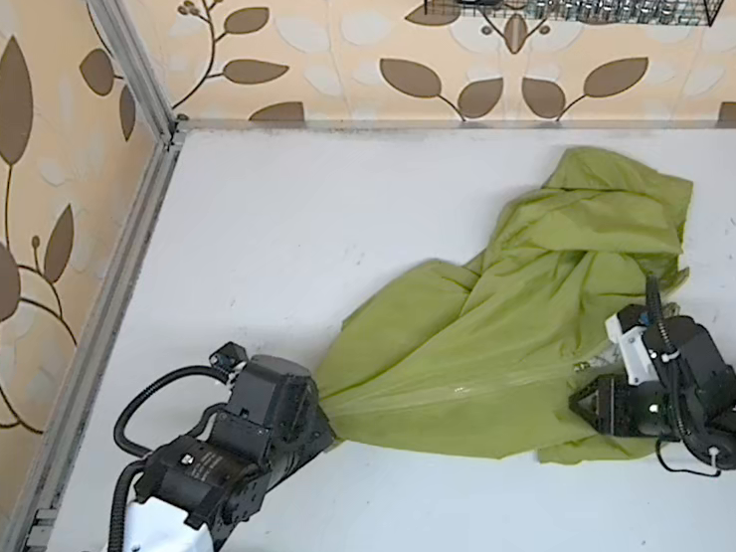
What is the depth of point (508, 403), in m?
0.878
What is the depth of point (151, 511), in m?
0.541
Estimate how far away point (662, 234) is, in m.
1.026
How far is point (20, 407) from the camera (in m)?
0.885
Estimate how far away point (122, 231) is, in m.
1.156
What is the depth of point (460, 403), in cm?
88.2
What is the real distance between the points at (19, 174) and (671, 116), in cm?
97.3
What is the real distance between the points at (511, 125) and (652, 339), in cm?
60.5
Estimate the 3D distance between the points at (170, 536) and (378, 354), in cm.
38.2
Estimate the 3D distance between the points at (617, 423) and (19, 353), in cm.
71.3
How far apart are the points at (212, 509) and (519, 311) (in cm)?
46.7
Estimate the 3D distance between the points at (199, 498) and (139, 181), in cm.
79.8
